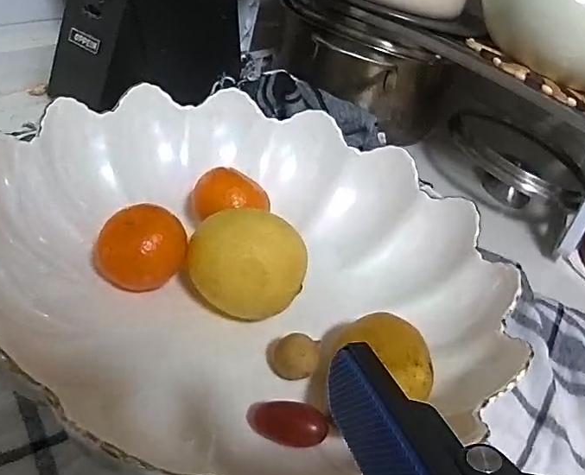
Q1. How far is the small tan round fruit seen at (294, 354) from me, looking through this camera? Tell me briefly.
A1. It's roughly 25.0 cm from the lens.

Q2. Give me the range from the camera to point (529, 424). Tell me briefly.
A2. Roughly 28.7 cm from the viewpoint.

Q3. I'd like the distance from the camera to the yellow lemon seen at (249, 266). Tell me briefly.
A3. Somewhere near 25.1 cm.

Q4. Estimate depth: point (229, 47). Tell me briefly.
A4. It's 45.9 cm away.

Q5. Which is the more distant of point (99, 285) and the red cherry tomato seen at (289, 423)? Tell me briefly.
A5. The more distant is point (99, 285).

Q6. how far away is the white scalloped bowl seen at (54, 231) from the camera in this shot
Tell me briefly.
A6. 26.8 cm or so.

